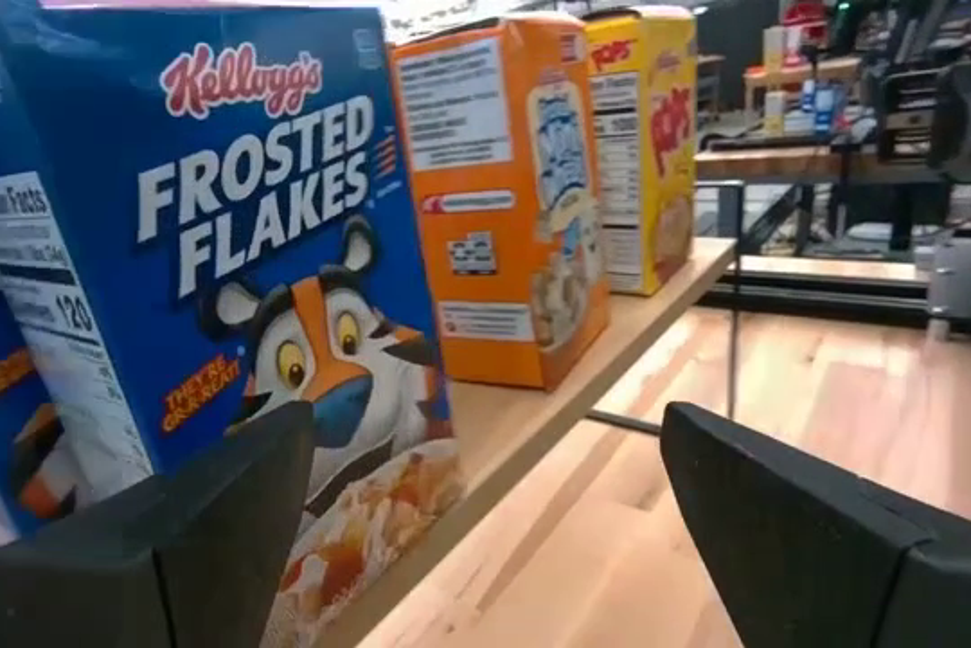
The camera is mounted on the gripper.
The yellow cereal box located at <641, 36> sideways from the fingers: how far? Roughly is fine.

Right: 71 mm.

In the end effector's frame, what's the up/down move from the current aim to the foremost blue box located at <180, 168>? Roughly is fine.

Up: 48 mm.

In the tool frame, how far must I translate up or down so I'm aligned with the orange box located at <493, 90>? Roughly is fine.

Up: 63 mm.

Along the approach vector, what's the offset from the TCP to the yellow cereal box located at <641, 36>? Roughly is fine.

~169 mm.

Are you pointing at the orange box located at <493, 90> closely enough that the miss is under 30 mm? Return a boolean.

False

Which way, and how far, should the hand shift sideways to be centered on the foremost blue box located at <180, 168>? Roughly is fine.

Left: 53 mm.

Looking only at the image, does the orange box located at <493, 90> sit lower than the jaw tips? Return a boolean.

False.

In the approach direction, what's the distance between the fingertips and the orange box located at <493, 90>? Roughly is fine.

~92 mm.

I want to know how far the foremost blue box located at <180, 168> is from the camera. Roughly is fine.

~94 mm.

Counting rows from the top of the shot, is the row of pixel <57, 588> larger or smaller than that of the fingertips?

Larger.

